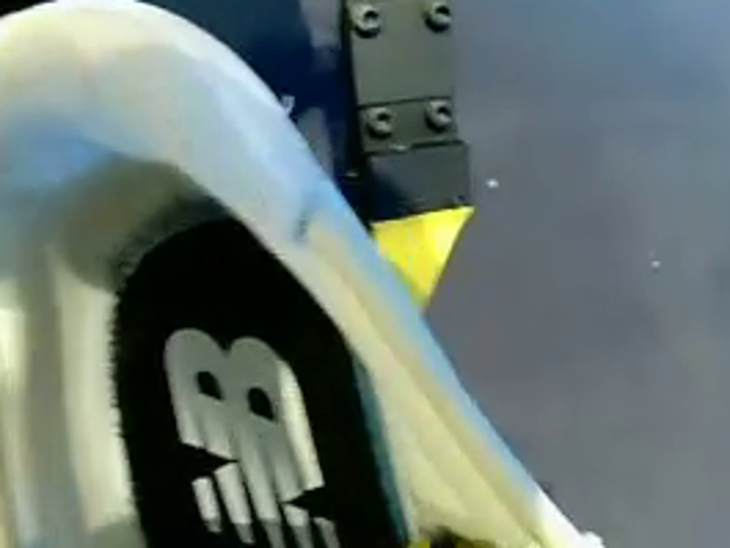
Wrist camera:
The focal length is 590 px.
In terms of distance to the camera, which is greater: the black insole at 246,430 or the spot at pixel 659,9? spot at pixel 659,9
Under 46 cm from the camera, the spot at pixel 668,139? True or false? True
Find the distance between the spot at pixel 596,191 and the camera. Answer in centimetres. 18.1
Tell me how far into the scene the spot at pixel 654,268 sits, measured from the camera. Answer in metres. 0.178
